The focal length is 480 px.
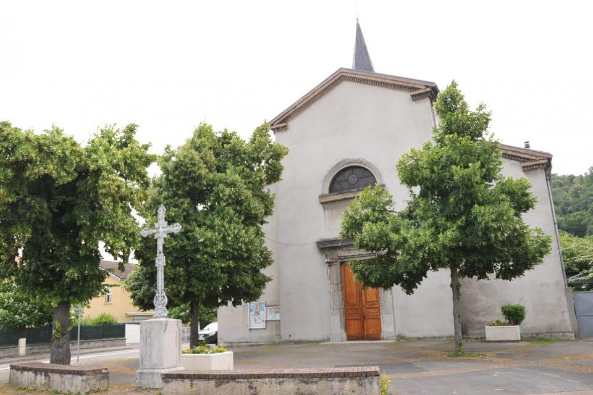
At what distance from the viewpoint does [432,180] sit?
1448 cm

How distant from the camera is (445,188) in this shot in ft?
47.9

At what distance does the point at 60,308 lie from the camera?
13383 mm

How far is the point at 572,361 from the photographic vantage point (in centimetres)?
1245

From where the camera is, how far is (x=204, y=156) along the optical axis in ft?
59.4

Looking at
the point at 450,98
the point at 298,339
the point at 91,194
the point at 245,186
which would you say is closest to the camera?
the point at 91,194

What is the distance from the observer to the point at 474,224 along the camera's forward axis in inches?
530

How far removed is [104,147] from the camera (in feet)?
42.4

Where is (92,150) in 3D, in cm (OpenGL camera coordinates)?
(-545, 126, -1277)

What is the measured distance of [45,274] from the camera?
13.0m

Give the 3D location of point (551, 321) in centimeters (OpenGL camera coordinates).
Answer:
(1026, -500, -1923)

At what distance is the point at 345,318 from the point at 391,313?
2.15m

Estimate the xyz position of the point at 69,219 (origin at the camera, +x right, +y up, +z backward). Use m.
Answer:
(-6.17, -0.60, -13.01)

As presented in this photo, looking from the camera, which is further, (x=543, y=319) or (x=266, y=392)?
(x=543, y=319)

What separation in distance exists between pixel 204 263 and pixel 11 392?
7001 millimetres

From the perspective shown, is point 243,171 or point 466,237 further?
point 243,171

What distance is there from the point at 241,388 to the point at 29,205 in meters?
7.83

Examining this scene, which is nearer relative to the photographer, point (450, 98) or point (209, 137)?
point (450, 98)

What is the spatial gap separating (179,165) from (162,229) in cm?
694

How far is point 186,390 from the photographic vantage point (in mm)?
8719

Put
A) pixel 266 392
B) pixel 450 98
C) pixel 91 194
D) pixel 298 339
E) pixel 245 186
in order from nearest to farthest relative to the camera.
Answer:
pixel 266 392, pixel 91 194, pixel 450 98, pixel 245 186, pixel 298 339

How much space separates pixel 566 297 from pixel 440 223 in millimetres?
9371

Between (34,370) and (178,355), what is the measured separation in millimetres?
3406
